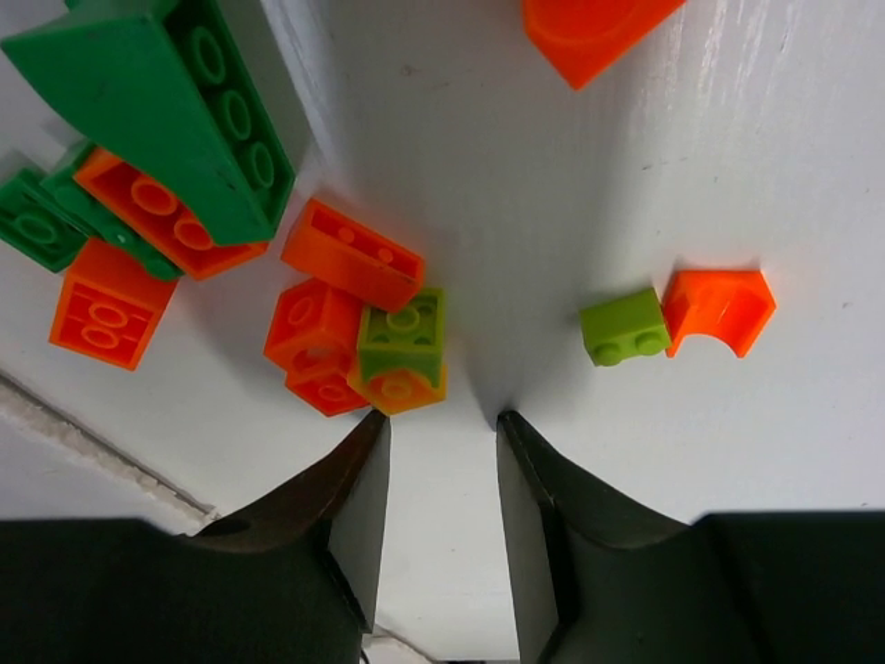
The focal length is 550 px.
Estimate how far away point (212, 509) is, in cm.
20.5
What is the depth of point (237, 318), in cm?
11.7
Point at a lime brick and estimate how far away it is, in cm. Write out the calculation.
Pixel: (624, 327)
Opposite edges: (584, 343), (662, 316)
Apparent span = √((662 − 584)² + (343 − 316)²) = 83 px
True span ≈ 1.6 cm
Distance = focal length × true span ÷ apparent span = 550 × 1.6 ÷ 83 = 10.6 cm
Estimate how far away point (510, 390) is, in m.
0.137
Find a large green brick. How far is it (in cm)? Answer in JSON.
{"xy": [180, 97], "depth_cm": 6.4}
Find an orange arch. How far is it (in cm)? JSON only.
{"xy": [719, 307], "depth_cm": 10.6}
